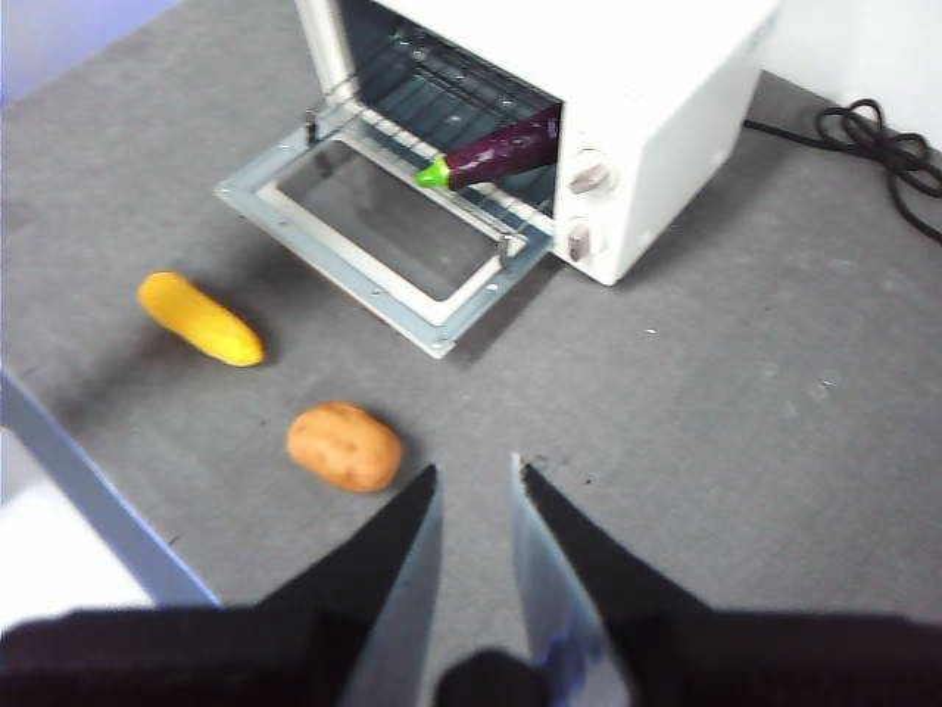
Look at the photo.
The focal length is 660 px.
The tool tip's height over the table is 39.3 centimeters.
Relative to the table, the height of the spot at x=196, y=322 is 3.5 centimeters.
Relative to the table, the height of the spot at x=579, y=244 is 7.6 centimeters.
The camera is 52.3 centimeters above the table.
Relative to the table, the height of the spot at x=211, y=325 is 3.5 centimeters.
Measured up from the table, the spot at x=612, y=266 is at 5.1 centimeters.
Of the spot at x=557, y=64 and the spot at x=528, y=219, the spot at x=557, y=64 is higher.
